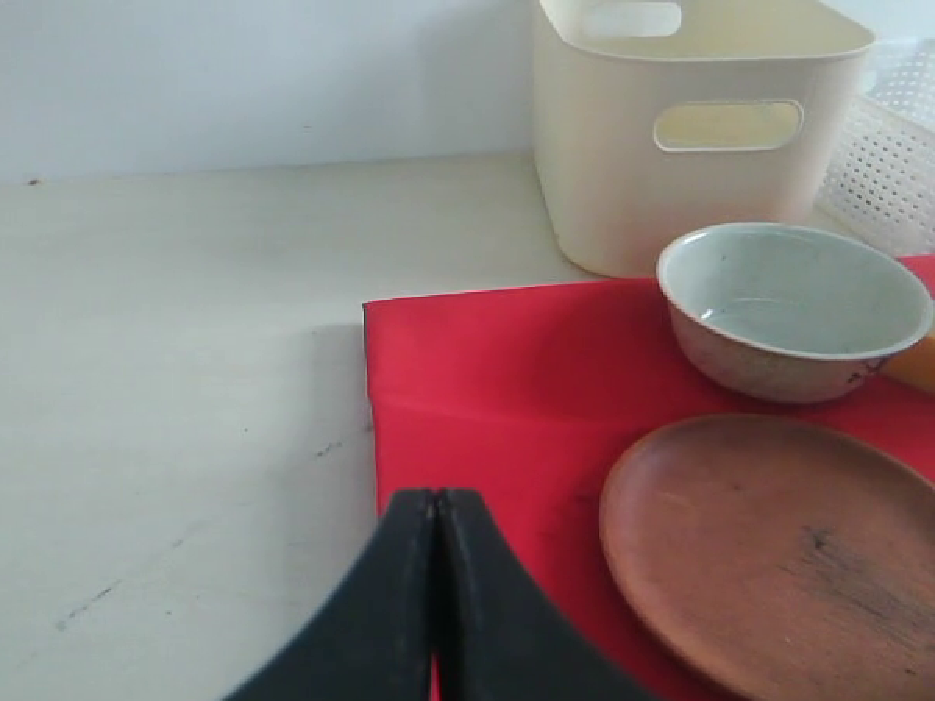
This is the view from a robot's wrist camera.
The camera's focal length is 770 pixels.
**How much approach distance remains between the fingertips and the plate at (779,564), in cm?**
14.8 cm

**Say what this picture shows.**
A robot gripper points toward a white surface with a red mat, a brown plate, a pale bowl and light-coloured baskets.

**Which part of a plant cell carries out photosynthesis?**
Photosynthesis takes place in the chloroplasts.

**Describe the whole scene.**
A red mat lies on a white, slightly scuffed surface, with a round brown plate and a pale metal-looking bowl on it. A cream basket with handle holes stands behind the mat, next to a white perforated basket. Dark gripper fingers reach in from the bottom edge.

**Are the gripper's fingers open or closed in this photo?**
They look closed

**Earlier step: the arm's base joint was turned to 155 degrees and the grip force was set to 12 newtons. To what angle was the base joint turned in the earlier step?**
The base joint was turned to 155 degrees.

